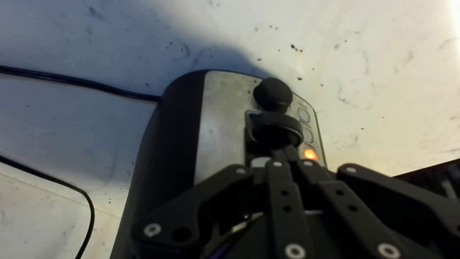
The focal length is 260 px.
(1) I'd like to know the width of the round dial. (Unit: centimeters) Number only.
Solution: 2.7
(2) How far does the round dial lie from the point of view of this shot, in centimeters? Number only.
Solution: 18.6
